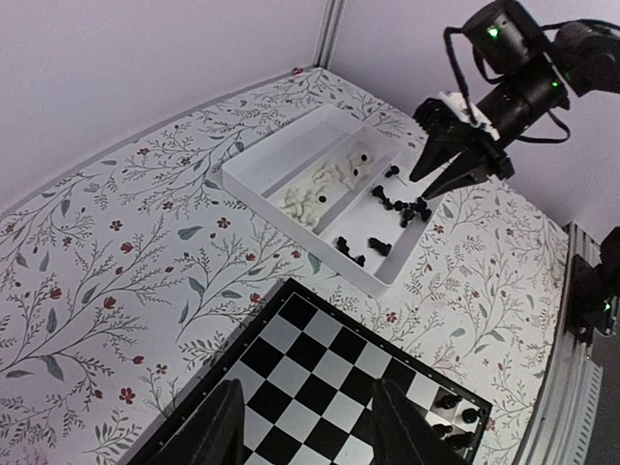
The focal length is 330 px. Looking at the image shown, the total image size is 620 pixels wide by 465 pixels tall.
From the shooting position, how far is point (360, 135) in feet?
1.83

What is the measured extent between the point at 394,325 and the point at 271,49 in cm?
59.5

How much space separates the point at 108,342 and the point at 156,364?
5.8 centimetres

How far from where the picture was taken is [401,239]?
0.45 meters

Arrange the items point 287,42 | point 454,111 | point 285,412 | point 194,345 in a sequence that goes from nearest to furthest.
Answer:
1. point 454,111
2. point 285,412
3. point 194,345
4. point 287,42

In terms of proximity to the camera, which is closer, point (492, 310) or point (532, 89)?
point (532, 89)

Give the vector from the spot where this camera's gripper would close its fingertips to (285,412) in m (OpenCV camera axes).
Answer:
(-0.020, 0.117, 0.176)

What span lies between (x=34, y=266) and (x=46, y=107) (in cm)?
21.8

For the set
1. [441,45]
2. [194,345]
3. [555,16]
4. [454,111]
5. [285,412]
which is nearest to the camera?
[454,111]

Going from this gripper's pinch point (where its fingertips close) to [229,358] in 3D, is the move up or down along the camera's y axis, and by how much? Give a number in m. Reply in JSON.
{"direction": "down", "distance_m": 0.073}

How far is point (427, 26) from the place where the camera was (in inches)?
22.78

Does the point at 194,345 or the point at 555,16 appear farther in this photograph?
the point at 555,16

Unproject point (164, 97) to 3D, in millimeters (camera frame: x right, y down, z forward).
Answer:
(-249, -227, 508)

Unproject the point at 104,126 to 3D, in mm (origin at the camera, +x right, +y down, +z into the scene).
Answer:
(-324, -161, 443)

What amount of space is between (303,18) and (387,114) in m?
0.29

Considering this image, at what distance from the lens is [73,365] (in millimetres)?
260

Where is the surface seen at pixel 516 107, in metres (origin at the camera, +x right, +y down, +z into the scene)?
(0.209, -0.120, 0.269)

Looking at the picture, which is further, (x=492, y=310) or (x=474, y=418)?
(x=492, y=310)

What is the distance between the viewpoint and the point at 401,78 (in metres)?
0.69

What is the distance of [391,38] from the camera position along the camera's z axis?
0.65m

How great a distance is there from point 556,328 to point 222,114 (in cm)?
66.8

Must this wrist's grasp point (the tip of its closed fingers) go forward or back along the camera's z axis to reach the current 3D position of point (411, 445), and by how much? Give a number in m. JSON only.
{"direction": "back", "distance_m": 0.036}

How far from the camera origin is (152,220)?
15.33 inches

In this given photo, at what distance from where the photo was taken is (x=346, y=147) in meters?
0.54

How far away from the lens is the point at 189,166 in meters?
0.46

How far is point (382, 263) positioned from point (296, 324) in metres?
0.15

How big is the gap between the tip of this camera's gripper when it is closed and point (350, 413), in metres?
0.23
